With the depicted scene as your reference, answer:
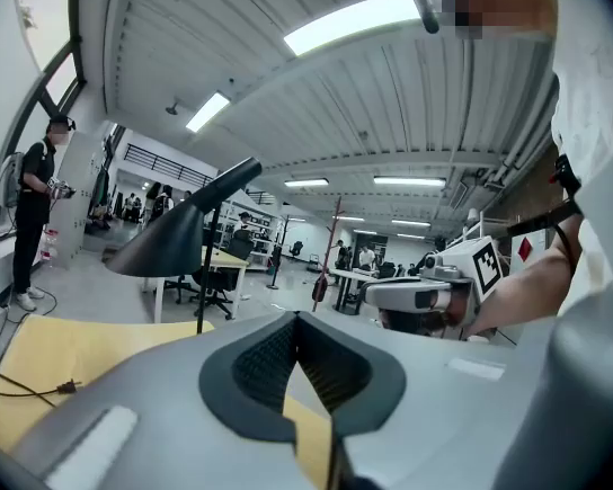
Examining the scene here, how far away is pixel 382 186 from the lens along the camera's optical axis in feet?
12.495

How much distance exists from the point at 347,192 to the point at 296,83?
3.433 meters

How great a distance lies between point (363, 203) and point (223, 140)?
3.909 metres

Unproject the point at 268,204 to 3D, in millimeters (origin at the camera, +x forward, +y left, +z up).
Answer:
(5185, 1189, 1277)

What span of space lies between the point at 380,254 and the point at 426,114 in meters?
4.827

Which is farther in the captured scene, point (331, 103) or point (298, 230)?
point (298, 230)

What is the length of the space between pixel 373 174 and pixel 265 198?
3384mm

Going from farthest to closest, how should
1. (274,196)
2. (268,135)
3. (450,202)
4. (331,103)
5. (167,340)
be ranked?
(274,196), (450,202), (268,135), (331,103), (167,340)

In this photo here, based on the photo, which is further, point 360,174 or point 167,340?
point 360,174

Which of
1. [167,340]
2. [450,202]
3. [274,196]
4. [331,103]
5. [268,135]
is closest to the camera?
[167,340]

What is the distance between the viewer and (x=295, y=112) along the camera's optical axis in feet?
6.438

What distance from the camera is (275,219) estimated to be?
15.908 ft

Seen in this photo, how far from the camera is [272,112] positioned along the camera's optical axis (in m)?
2.009

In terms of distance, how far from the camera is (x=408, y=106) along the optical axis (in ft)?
4.794

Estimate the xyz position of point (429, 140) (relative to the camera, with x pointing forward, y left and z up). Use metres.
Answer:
(1.893, -1.790, 1.439)

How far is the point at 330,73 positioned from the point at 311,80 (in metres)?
0.240

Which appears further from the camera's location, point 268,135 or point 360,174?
point 360,174

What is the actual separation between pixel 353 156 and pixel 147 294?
12.746 ft

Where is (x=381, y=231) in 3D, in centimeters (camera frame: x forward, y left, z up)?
(541.1, -246.9, 41.7)

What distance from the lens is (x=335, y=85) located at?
55.47 inches

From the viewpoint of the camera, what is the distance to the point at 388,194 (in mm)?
4178

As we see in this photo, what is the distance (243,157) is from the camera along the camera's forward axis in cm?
363.2

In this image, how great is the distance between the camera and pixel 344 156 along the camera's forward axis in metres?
2.912
